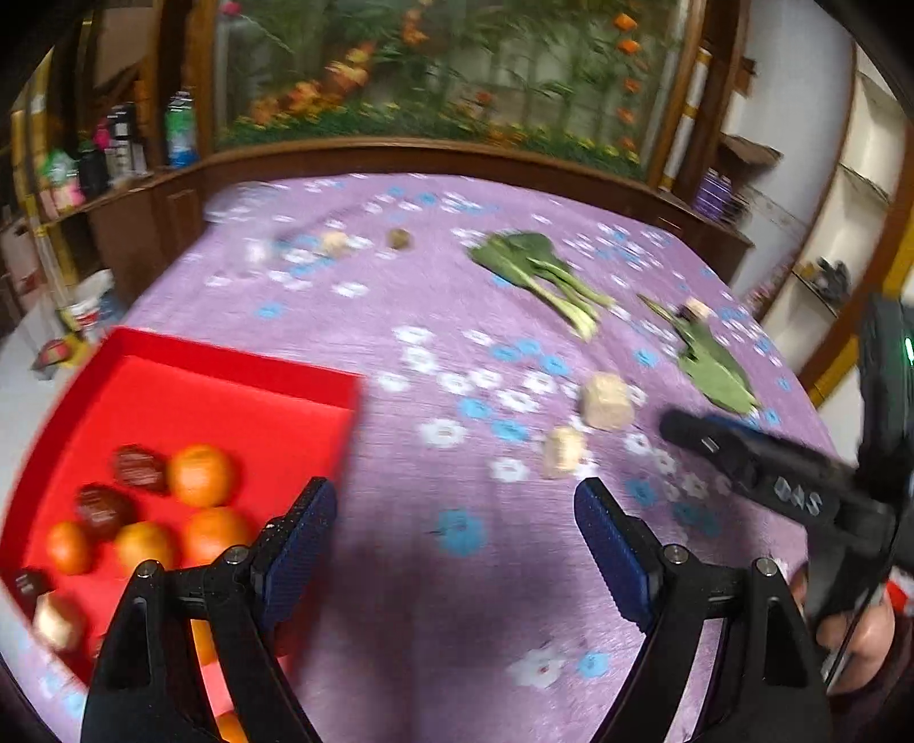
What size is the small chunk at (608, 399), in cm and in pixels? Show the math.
True span ≈ 4.0 cm
Edge pixels: (608, 372), (608, 430)
Span in the image = 430 − 372 = 58 px
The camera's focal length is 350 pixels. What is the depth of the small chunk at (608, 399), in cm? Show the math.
Distance from the camera = focal length × true span ÷ span in the image = 350 × 4.0 ÷ 58 = 24.1 cm
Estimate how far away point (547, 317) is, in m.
0.313
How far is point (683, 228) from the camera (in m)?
1.158
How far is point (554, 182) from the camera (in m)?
1.118
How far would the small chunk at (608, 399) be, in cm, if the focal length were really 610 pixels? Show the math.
Distance from the camera = focal length × true span ÷ span in the image = 610 × 4.0 ÷ 58 = 42.1 cm
